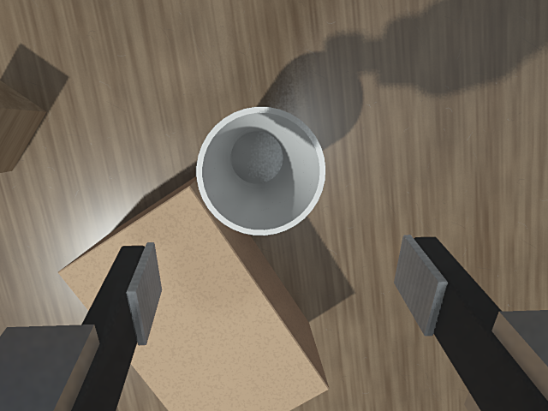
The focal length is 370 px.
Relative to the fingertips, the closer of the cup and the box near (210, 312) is the box.
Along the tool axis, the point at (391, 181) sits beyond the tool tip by 18.9 cm.
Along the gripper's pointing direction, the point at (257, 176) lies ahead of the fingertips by 18.9 cm.
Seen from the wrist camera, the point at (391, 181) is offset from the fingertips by 11.5 cm to the right.
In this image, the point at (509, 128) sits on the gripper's right.
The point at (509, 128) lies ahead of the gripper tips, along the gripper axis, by 19.9 cm.
